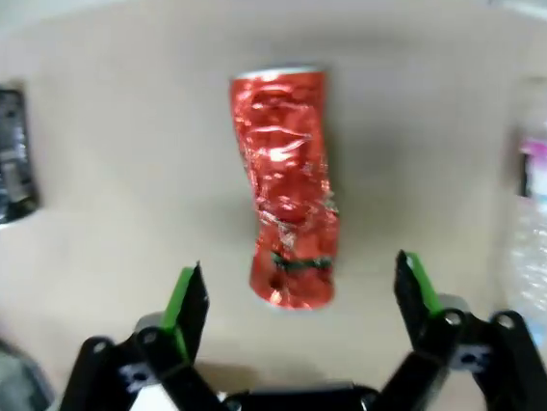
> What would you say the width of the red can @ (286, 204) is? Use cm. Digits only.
3.6
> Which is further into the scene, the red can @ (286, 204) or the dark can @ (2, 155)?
dark can
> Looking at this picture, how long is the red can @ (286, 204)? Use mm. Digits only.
110
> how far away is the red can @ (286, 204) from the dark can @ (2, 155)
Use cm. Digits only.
21.5
